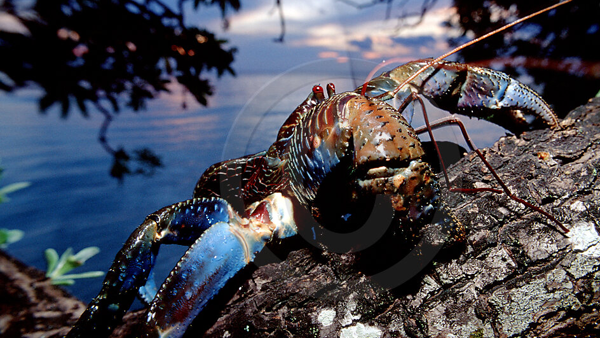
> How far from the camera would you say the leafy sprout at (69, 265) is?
Its depth is about 45.8 cm.
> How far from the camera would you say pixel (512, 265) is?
Its depth is about 23.0 cm.
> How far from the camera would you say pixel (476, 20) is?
Its depth is about 45.6 cm.
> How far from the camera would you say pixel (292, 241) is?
Its depth is about 28.0 cm.
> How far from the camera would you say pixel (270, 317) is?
Its depth is about 23.6 cm.
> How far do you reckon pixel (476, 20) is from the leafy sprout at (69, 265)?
Around 70.5 cm.
